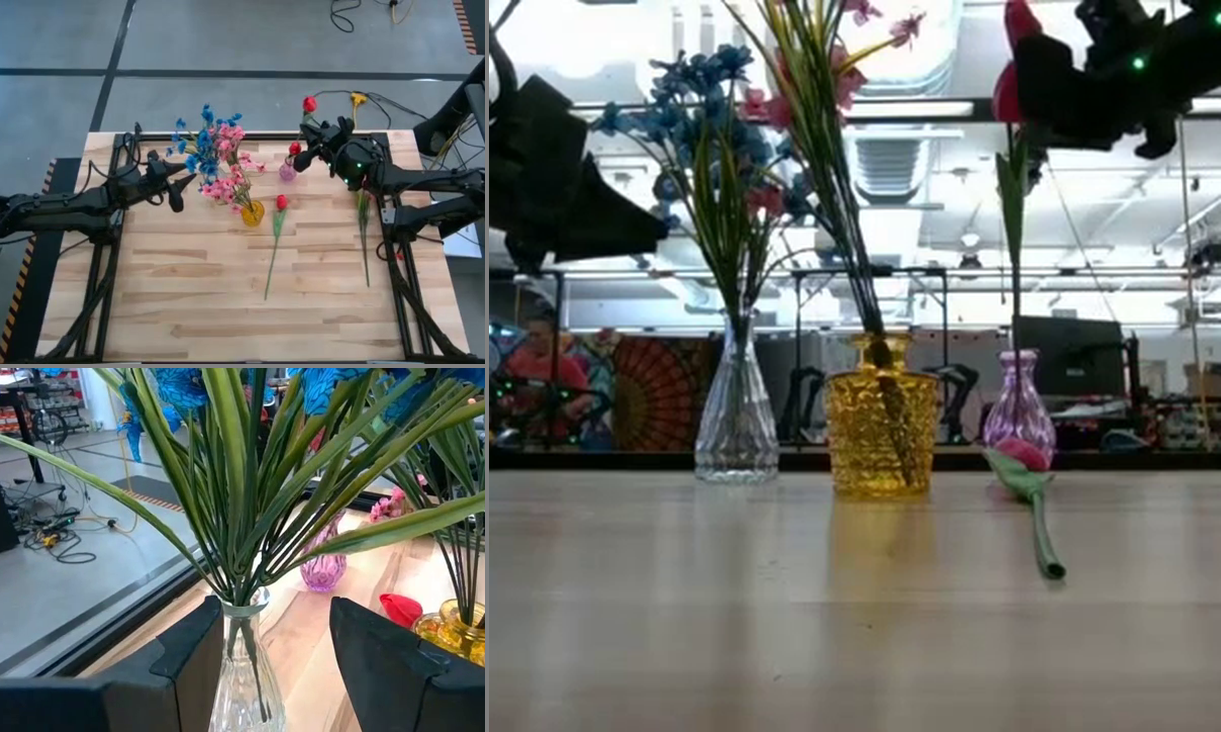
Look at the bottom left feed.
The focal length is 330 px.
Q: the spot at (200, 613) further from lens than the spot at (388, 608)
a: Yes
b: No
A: b
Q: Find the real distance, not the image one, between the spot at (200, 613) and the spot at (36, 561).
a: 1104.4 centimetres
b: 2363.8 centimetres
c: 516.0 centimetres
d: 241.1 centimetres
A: d
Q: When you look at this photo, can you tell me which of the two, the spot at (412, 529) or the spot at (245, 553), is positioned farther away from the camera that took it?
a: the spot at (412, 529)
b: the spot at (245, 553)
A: b
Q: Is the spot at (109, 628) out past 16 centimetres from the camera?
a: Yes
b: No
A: a
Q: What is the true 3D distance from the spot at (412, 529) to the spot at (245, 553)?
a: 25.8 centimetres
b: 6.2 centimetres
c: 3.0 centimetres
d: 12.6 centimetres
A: b
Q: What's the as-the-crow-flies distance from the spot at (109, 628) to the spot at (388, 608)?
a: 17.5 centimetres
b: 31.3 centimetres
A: b
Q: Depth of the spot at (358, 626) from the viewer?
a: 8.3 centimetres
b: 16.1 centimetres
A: a
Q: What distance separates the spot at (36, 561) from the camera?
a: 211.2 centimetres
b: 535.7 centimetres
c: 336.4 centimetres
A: a
